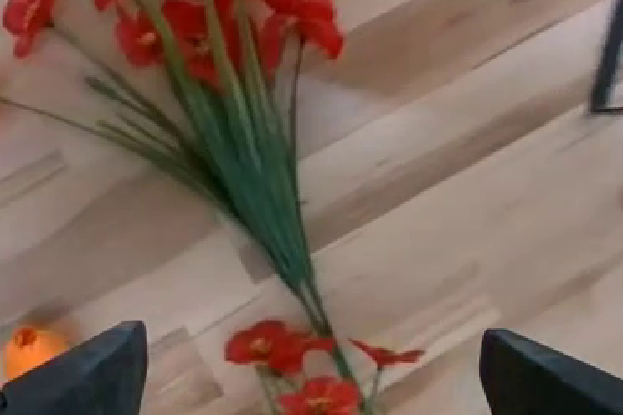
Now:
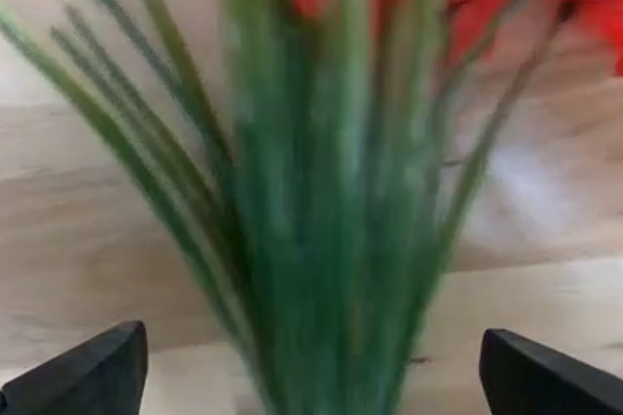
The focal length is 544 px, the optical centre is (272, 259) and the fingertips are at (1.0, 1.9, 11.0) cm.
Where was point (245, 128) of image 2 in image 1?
[202, 132]
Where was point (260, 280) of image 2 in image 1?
[232, 191]
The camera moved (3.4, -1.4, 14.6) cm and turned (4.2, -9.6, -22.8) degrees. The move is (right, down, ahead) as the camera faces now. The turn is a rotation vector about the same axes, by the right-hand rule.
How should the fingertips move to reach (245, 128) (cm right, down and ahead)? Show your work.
In image 1: (202, 132)
Lens distortion: small
Corrected for the turn = (202, 132) rotated by (-4.2, 9.6, 22.8) degrees = (338, 173)
Shift in x = 338 − 245 = 93 px
Pixels from centre = 338 − 272 = 66 px
Depth = (focal length × move right − pixels from centre × move ahead) / shift = (544 × 3.4 − 66 × 14.6) / 93 = (1849.6 − 963.6) / 93 = 886 / 93 = 9.5 cm
Right of the camera = (x − centre x) × depth / focal length = (245 − 272) × 9.5 / 544 = -0.5 cm
Down from the camera = (y − centre y) × depth / focal length = (128 − 259) × 9.5 / 544 = -2.3 cm
From the fingertips = (right, down, depth) − fingertips = (-0.5, -2.3, 9.5) − (1.0, 1.9, 11.0) = (-1.5, -4.2, -1.5) cm
Between the fingers? no
